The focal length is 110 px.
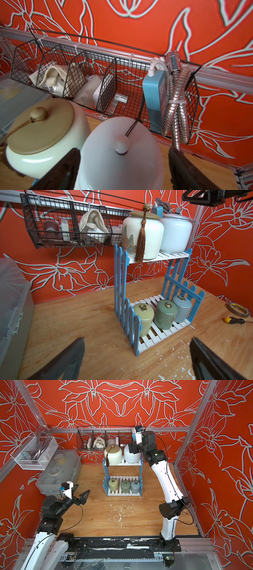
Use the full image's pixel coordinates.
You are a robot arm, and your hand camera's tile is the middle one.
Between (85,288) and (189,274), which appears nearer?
(85,288)

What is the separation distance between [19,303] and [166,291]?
66.5 cm

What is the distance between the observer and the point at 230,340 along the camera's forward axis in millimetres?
412

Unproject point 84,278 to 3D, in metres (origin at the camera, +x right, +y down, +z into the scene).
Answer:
(-0.225, -0.031, 0.602)

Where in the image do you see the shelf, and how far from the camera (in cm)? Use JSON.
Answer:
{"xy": [152, 337], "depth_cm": 39.5}

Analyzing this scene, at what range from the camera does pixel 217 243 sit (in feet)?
2.203

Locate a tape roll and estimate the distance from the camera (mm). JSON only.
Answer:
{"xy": [238, 310], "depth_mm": 560}

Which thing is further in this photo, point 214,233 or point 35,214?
point 214,233

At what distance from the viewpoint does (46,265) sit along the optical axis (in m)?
0.502

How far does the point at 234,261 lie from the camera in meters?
0.606

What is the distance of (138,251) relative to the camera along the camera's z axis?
11.13 inches

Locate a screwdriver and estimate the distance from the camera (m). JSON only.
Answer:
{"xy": [234, 320], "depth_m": 0.472}

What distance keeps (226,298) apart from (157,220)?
76.3 centimetres

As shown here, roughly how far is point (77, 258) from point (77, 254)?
0.058 ft

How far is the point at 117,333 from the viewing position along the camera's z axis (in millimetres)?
423

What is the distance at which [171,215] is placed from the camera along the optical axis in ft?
1.024

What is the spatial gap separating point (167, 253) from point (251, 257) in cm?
58.3

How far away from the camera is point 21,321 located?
360 mm

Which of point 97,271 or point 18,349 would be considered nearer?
point 18,349

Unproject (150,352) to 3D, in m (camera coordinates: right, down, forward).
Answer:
(0.086, 0.219, 0.369)
